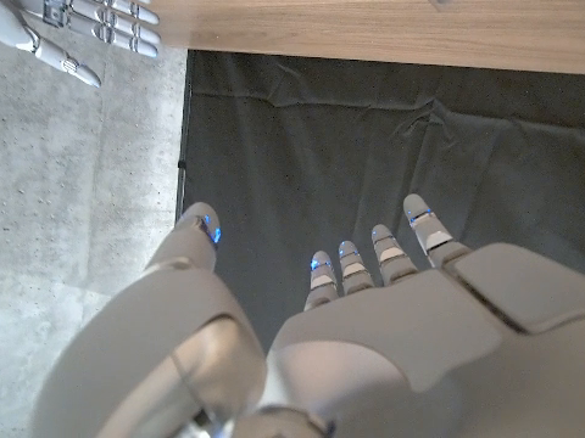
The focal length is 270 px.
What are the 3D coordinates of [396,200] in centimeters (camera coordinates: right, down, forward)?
(19.8, -3.2, 49.3)

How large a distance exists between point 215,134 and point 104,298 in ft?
2.178

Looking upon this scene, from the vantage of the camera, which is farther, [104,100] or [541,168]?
[104,100]

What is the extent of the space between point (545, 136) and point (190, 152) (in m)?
0.923

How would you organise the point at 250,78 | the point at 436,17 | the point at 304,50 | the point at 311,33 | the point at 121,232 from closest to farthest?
the point at 436,17 < the point at 311,33 < the point at 304,50 < the point at 250,78 < the point at 121,232

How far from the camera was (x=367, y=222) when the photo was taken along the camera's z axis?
1.750ft

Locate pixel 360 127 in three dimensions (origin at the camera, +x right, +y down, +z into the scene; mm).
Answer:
(139, -170, 540)

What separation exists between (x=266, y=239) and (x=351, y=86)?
0.396 m

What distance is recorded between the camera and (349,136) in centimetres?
55.7

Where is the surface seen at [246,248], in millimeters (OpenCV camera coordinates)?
(-125, 79, 785)

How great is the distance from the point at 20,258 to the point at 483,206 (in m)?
1.116

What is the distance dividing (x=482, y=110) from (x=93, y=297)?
1.194m

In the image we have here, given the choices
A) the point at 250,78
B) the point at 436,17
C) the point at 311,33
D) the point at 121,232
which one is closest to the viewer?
the point at 436,17

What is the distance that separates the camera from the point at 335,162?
581 mm

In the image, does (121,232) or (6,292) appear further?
(121,232)

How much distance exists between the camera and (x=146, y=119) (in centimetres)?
94.2

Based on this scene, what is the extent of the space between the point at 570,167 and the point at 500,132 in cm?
10.0

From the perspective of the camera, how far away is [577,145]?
13.23 inches

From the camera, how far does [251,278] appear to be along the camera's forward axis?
2.546 ft

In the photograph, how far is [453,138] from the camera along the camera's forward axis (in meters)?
0.429

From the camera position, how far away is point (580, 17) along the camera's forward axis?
0.259m

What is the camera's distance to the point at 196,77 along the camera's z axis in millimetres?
912

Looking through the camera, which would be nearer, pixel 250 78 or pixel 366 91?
pixel 366 91
